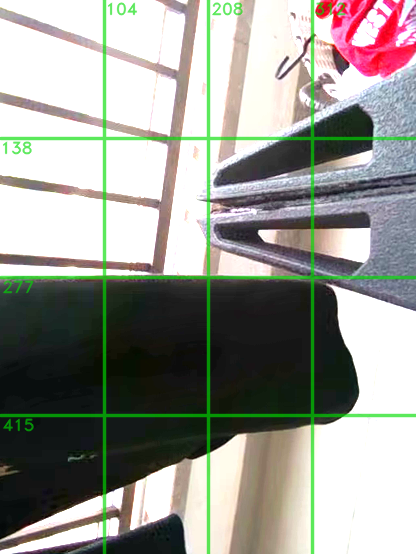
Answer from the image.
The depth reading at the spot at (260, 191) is 10 cm.
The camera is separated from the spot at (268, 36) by 100 cm.
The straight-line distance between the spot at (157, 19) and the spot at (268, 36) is 22 cm.
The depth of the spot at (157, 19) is 100 cm.
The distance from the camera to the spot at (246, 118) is 100 cm.
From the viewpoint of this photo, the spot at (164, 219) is 102 cm away.
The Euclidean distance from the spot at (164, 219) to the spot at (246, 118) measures 25 cm.
